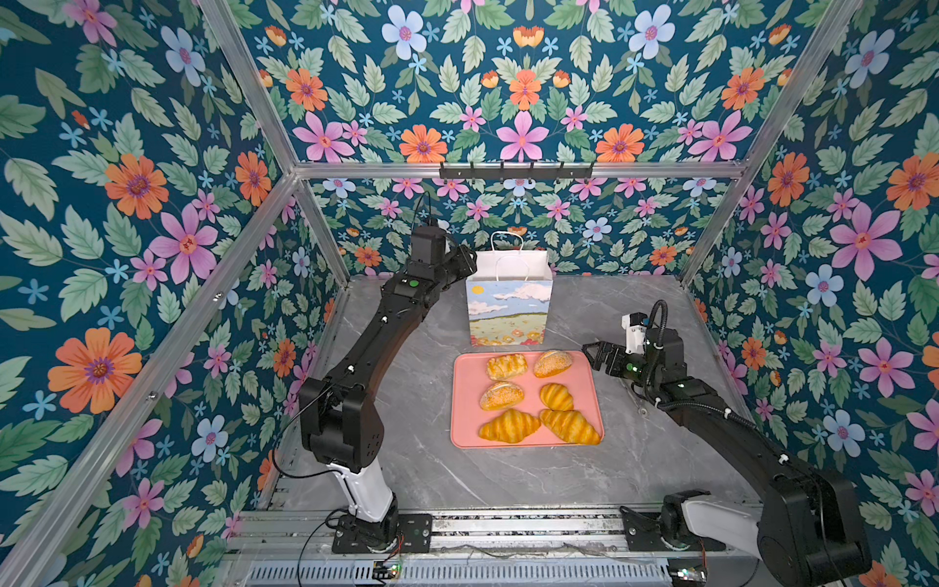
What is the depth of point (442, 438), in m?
0.90
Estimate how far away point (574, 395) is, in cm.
94.9
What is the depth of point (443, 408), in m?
0.94
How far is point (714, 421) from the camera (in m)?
0.55
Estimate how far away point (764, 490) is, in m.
0.46
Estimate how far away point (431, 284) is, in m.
0.64
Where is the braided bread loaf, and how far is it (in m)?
(500, 368), 0.963 m
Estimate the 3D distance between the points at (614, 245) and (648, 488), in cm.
71.6
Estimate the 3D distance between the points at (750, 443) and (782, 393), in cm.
50.9
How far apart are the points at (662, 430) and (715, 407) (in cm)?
39.0
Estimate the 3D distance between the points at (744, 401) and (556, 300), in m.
0.60
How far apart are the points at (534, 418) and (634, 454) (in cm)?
25.2
